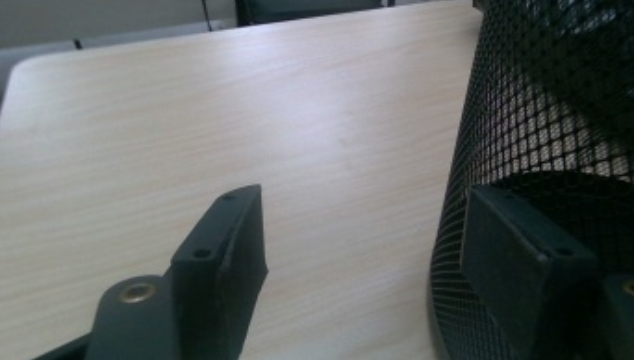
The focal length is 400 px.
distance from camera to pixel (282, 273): 20.7 cm
